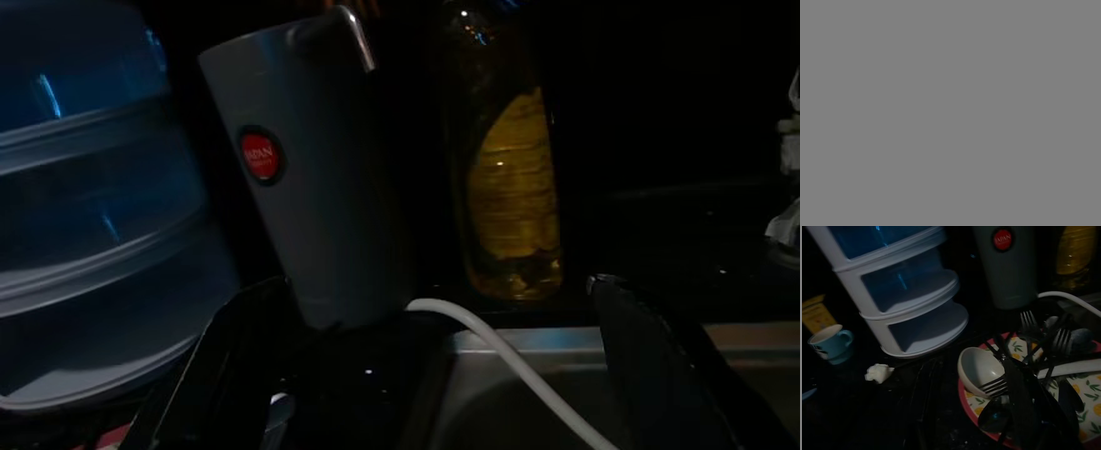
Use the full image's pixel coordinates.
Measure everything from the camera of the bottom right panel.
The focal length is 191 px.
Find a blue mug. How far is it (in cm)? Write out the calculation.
Location: (830, 343)
Opposite edges: (821, 330), (849, 357)
Size in the image = √((849 - 821)² + (357 - 330)²) = 39 px
Actual size ≈ 10.0 cm
Distance = focal length · actual size / size in the image = 191 · 10.0 / 39 = 49.0 cm
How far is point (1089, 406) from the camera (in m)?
0.22
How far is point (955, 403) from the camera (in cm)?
28.8
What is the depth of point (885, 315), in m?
0.37
